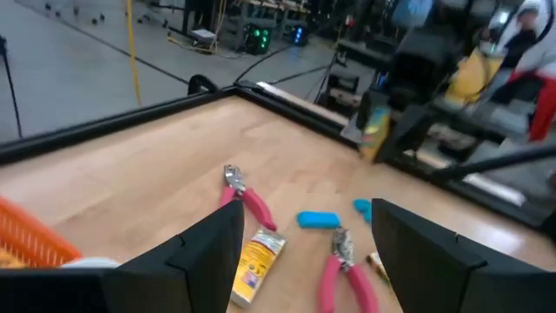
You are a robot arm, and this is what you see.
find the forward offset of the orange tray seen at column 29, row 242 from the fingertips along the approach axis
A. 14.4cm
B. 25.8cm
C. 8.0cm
C. 8.0cm

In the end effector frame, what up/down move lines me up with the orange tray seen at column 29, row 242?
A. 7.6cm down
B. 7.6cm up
A. 7.6cm down

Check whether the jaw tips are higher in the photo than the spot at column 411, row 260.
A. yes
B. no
A. yes

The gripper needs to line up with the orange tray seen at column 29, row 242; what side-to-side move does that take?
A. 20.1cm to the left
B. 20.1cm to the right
A. 20.1cm to the left

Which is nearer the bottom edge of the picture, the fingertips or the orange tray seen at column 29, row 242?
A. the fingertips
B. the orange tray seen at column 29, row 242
B. the orange tray seen at column 29, row 242

